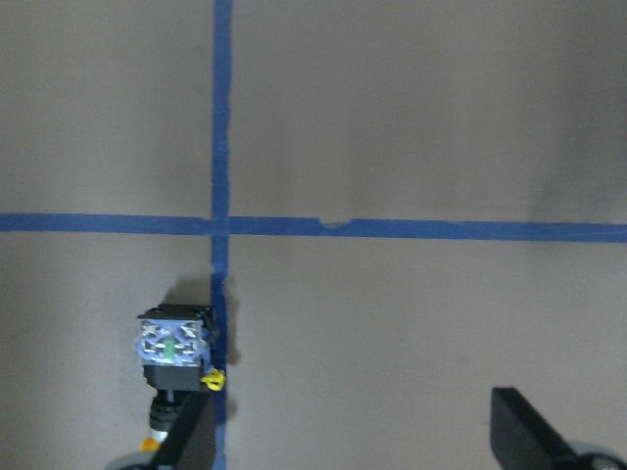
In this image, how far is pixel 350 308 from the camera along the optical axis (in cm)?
24.8

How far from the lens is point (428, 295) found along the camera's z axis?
0.804ft

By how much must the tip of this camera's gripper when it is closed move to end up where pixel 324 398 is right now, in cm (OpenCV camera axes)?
(-0.7, 3.3, 9.5)

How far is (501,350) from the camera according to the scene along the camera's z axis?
0.247 m

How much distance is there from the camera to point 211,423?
0.464ft

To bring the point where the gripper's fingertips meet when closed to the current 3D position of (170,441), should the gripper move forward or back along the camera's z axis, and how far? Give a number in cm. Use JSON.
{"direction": "back", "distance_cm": 4.4}

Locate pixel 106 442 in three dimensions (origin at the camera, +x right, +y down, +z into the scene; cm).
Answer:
(-12.2, 12.1, 26.6)

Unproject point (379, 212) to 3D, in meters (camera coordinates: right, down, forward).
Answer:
(0.034, -0.013, 0.241)

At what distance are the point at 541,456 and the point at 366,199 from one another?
0.151m

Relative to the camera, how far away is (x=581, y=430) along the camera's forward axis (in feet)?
0.821

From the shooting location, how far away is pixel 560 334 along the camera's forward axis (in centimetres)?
24.4

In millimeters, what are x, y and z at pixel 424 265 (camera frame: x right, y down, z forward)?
(59, 16, 243)

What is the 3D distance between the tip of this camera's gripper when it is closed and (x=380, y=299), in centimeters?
9.2

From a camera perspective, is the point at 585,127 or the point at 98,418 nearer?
the point at 585,127

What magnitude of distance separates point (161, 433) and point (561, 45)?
0.921ft

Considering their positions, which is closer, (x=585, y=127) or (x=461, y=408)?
(x=585, y=127)

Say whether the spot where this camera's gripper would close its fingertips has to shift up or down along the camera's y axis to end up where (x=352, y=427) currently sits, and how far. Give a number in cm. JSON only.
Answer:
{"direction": "down", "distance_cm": 5.0}

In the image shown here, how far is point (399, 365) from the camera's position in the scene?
0.822ft

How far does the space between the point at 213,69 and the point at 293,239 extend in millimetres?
98

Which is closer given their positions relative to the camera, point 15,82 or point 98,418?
point 15,82

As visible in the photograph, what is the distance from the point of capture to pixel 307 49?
232 millimetres

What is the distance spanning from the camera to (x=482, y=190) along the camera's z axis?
9.31 inches

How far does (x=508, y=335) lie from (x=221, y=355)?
0.158 meters

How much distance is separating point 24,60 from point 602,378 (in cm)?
35.5

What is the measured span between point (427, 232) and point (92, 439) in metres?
0.227
